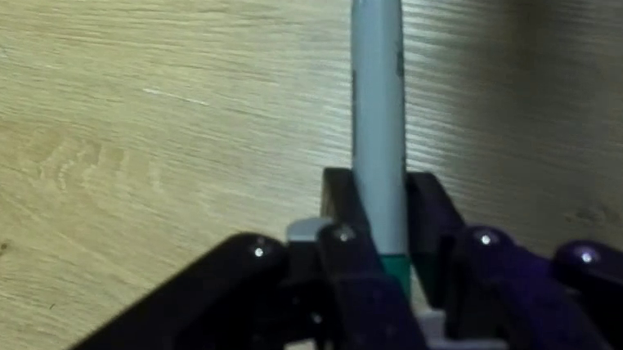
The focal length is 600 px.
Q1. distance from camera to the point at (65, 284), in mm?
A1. 308 mm.

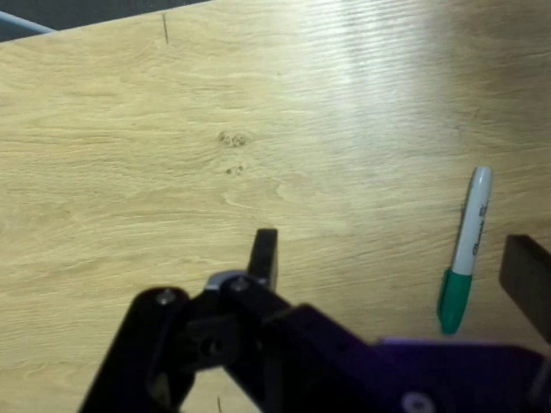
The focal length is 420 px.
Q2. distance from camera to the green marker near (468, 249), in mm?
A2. 322 mm.

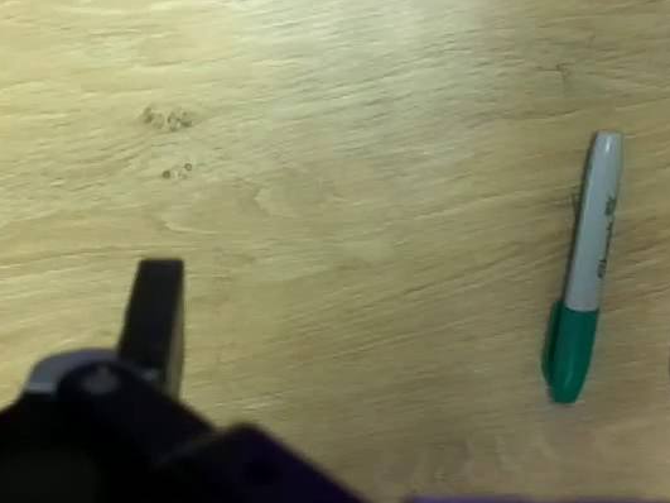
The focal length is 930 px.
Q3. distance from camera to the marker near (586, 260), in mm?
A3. 458 mm.

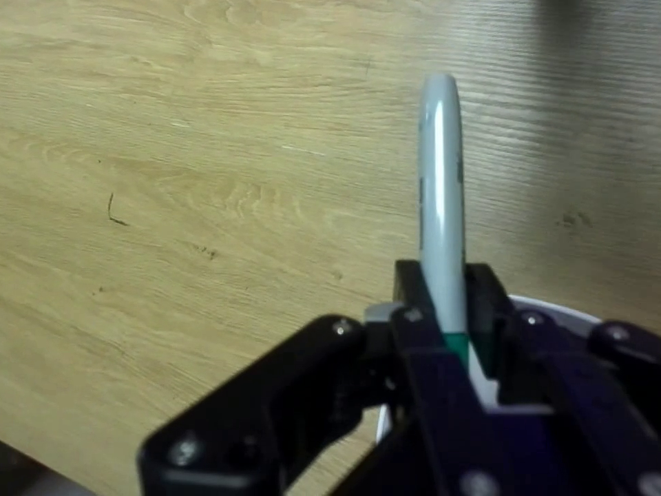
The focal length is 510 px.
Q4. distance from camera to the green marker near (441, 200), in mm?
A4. 161 mm.

